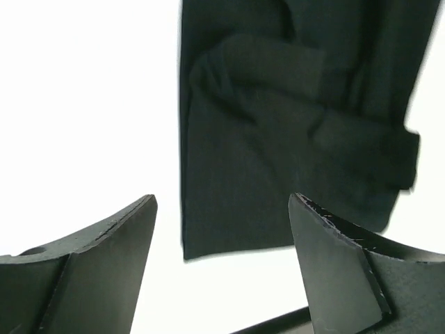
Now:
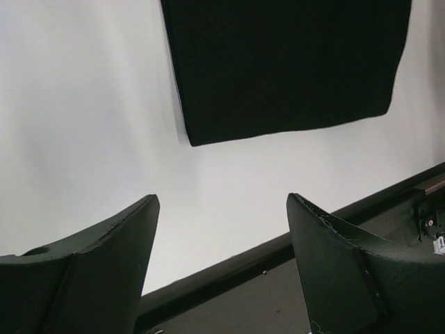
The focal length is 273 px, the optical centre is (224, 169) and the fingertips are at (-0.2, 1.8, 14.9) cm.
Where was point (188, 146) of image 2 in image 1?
[181, 259]
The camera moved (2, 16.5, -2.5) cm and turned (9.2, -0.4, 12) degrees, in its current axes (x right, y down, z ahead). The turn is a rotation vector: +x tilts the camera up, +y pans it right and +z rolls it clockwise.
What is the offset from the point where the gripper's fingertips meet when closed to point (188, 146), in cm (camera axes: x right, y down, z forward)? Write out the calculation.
Match in image 1: (181, 259)
Lens distortion: small
With the camera's turn undone = (181, 259) rotated by (-9.2, 0.4, -12) degrees = (206, 318)
Parallax in y = 318 − 146 = 172 px
Pixels from centre = 318 − 169 = 149 px
Depth = (focal length × move down − pixels from centre × move ahead) / parallax = (273 × 16.5 − 149 × (-2.5)) / 172 = (4504.5 − (-372.5)) / 172 = 4877 / 172 = 28.4 cm
Right of the camera = (x − centre x) × depth / focal length = (188 − 224) × 28.4 / 273 = -3.7 cm
Down from the camera = (y − centre y) × depth / focal length = (146 − 169) × 28.4 / 273 = -2.4 cm
From the fingertips = (right, down, depth) − fingertips = (-3.7, -2.4, 28.4) − (-0.2, 1.8, 14.9) = (-3.5, -4.2, 13.5) cm
Would the fingertips close on that exact spot? no
